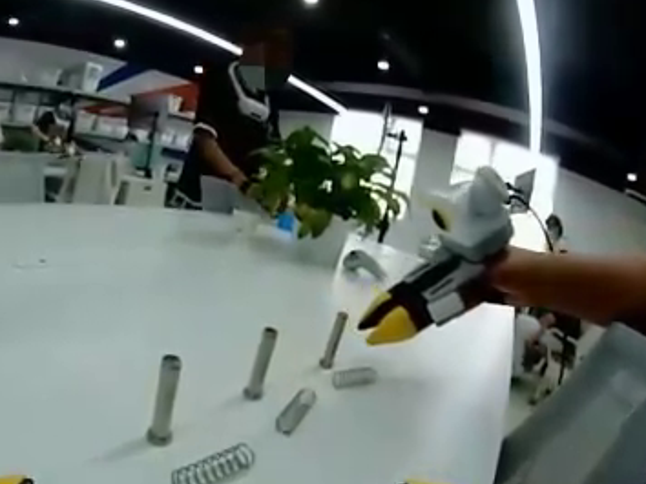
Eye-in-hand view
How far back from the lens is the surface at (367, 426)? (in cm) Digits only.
29.1

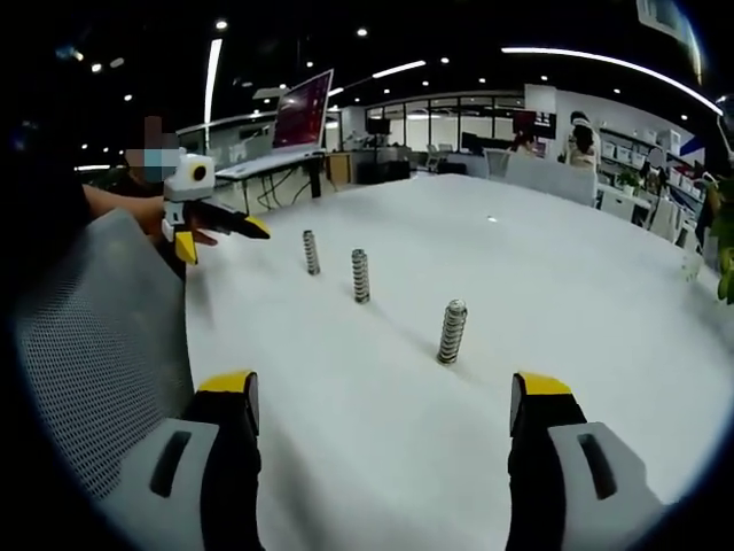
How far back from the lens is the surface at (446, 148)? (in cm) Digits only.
513.2

